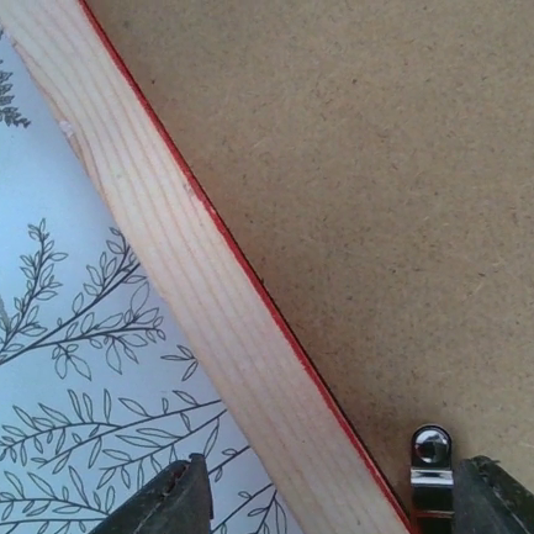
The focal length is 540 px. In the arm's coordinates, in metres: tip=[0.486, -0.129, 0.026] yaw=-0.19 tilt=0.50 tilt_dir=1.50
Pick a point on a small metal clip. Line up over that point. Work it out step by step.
Small metal clip: pixel (431, 440)
Going straight down, the gripper lands at: (329, 487)
Error right in the image: about 0.018 m
Error up in the image: about 0.008 m
Image right, in the arm's axes = (cos(yaw), sin(yaw)) = (cos(-0.19), sin(-0.19)) = (0.982, -0.189)
Image up, in the arm's axes = (-sin(yaw), cos(yaw)) = (0.189, 0.982)
Move = error right * image right + error up * image up = 0.018 * (0.982, -0.189) + 0.008 * (0.189, 0.982) = (0.019, 0.004) m
New position = tip + move = (0.486, -0.129) + (0.019, 0.004) = (0.505, -0.125) m
Distance to move = sqrt(0.019^2 + 0.004^2) = 0.019 m
Lined up before the move (within 0.02 m)? 0.019 < 0.02, so yes
